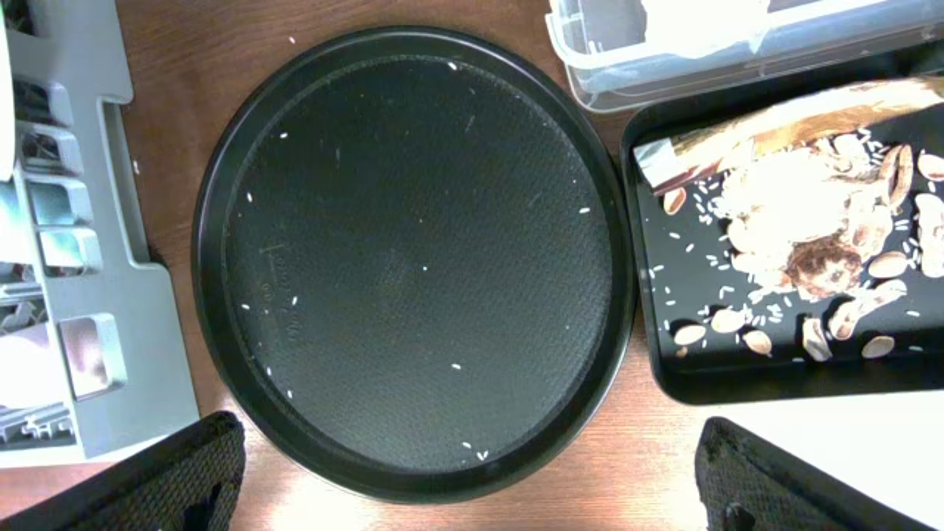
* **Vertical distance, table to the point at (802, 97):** 3.0 cm.
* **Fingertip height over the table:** 26.4 cm.
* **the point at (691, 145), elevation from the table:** 2.6 cm.
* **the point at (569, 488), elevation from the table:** 0.0 cm.
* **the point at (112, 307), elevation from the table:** 6.0 cm.
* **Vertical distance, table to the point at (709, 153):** 2.5 cm.
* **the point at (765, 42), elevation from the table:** 4.1 cm.
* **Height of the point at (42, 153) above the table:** 8.1 cm.
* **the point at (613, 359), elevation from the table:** 2.0 cm.
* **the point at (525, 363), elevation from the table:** 0.0 cm.
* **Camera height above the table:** 35.2 cm.
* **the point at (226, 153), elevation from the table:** 1.8 cm.
